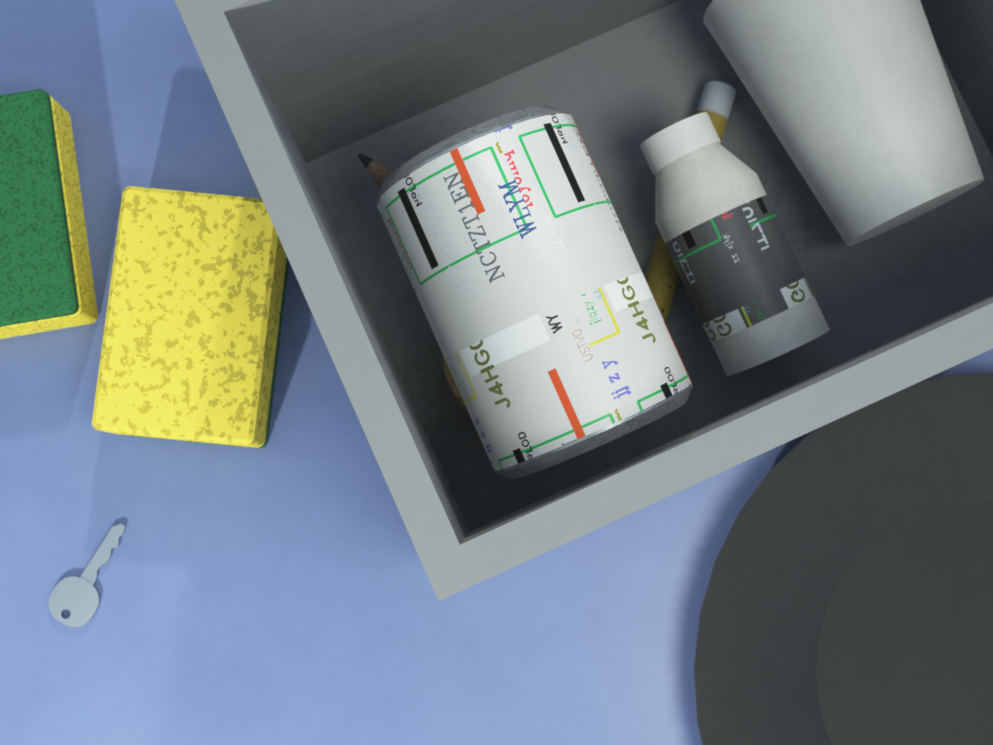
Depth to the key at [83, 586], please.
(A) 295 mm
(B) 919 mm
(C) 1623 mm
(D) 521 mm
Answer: D
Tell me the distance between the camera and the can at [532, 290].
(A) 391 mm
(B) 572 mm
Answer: A
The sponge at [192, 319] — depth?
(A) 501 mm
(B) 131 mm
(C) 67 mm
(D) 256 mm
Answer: A
